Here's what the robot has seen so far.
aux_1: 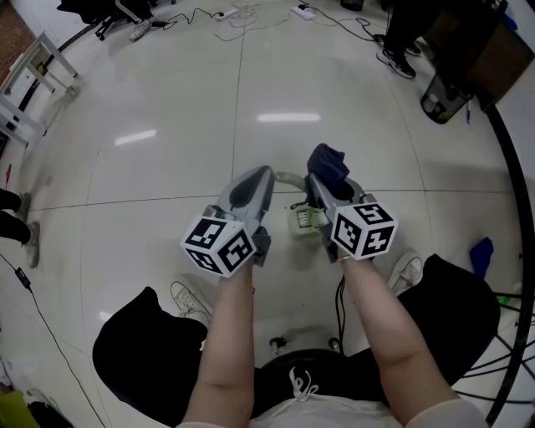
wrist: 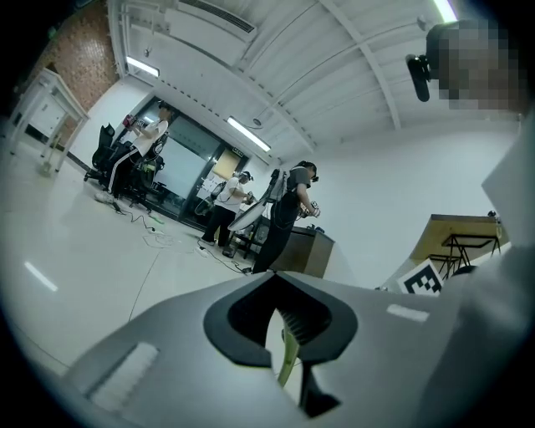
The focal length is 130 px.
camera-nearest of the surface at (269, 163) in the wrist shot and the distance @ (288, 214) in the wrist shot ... the distance @ (288, 214) in the wrist shot
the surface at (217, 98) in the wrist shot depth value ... 2.30 metres
